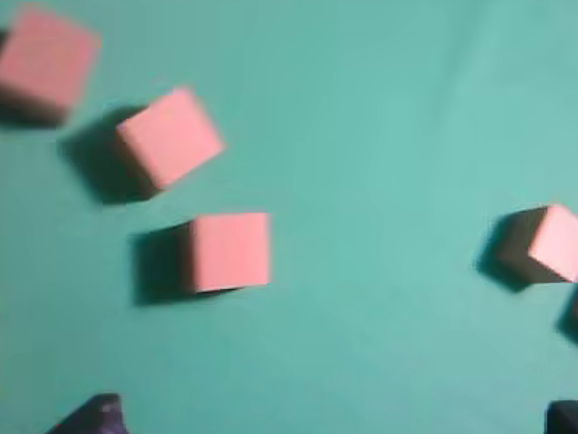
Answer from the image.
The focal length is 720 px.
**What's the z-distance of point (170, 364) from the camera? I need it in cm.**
Point (170, 364) sits about 30.7 cm away.

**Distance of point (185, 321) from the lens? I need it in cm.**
Depth: 31.1 cm.

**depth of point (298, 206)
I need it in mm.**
I'd say 336 mm.

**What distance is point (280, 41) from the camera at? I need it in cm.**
Point (280, 41) sits about 33.8 cm away.

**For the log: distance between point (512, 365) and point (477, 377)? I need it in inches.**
Roughly 0.9 in in a straight line.

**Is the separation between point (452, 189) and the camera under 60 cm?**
yes

